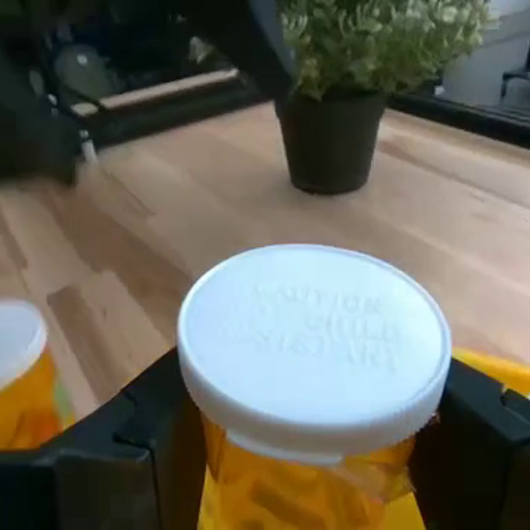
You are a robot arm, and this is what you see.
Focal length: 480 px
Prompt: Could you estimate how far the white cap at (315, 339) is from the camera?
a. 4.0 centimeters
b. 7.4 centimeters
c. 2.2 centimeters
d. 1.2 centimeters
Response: b.

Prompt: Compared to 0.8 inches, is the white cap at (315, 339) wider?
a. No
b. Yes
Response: b.

